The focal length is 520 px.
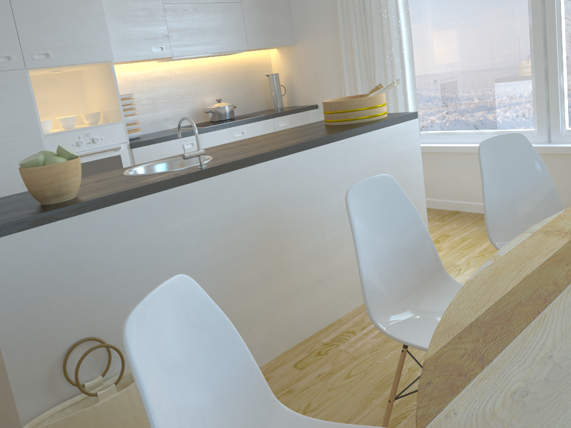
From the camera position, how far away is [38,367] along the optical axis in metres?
1.74

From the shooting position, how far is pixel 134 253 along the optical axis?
1932 millimetres

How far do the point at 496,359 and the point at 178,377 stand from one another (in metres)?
0.59

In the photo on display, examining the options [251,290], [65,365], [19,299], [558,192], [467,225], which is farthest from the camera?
[467,225]

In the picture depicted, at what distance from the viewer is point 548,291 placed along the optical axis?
1165 millimetres

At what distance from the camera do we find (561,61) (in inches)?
135

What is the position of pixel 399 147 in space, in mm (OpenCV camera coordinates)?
(659, -387, 2986)

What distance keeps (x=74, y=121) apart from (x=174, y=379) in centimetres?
318

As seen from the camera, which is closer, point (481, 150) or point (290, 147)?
point (481, 150)

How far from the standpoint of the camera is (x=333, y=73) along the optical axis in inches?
188

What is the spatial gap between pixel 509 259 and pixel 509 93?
2804 mm

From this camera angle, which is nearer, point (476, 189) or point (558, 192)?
point (558, 192)

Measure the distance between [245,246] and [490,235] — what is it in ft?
3.33

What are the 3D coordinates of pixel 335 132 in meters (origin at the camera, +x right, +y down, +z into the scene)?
(0.26, -0.42, 2.66)

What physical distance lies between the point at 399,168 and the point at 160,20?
234 cm

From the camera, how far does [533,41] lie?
3501 mm

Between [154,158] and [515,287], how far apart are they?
3.16 metres

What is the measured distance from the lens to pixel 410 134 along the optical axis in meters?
3.05

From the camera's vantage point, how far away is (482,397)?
0.86 m

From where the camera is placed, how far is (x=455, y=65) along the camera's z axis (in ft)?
13.1

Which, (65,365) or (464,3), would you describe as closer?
(65,365)

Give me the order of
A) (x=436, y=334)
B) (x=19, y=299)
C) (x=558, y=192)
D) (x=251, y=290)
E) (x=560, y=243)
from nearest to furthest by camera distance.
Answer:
(x=436, y=334)
(x=560, y=243)
(x=19, y=299)
(x=251, y=290)
(x=558, y=192)

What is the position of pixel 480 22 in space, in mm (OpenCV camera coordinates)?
(1439, -1413, 3750)
